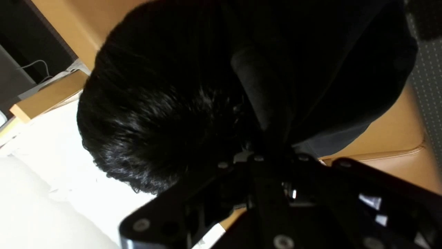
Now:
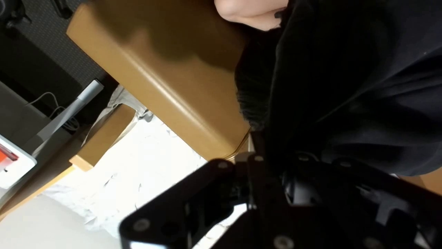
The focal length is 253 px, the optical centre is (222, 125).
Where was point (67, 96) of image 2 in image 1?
[58, 67]
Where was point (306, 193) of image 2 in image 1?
on the gripper
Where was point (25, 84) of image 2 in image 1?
[21, 49]
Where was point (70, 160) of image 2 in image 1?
[10, 109]
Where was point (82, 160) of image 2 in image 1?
[20, 110]
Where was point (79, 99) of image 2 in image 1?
[66, 71]
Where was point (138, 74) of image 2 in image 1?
[82, 37]
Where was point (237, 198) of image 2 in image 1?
on the gripper
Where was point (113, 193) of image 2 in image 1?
[75, 164]
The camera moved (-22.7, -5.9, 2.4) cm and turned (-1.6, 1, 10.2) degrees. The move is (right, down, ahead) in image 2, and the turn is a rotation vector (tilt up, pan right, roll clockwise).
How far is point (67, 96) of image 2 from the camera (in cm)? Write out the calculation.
In image 1: (58, 67)
Lens distortion: small
With the camera's turn undone = (58, 67) rotated by (1.6, -1, -10.2) degrees = (42, 90)
Shift in x = 42 - 67 = -25 px
Pixels from centre = 42 - 222 = -180 px
Depth = (focal length * move right - pixels from centre * move ahead) / shift = (253 * (-22.7) - (-180) * 2.4) / (-25) = (-5743.1 - (-432)) / (-25) = -5311.1 / (-25) = 212.4 cm
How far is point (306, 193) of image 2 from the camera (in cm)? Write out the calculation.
In image 1: it moves with the camera, so can't triangulate
Depth: about 11.6 cm
